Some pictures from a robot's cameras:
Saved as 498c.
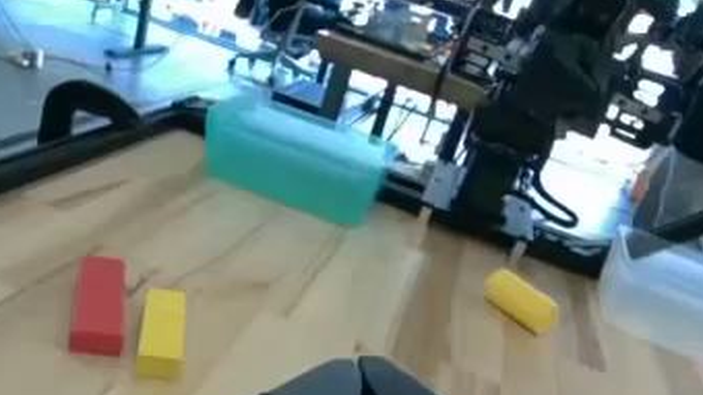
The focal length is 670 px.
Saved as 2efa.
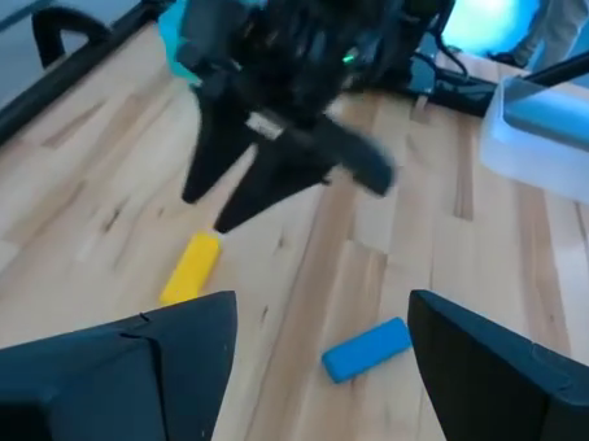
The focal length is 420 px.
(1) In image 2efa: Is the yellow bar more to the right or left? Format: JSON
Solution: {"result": "left"}
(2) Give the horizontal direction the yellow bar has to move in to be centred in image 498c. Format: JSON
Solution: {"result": "right"}
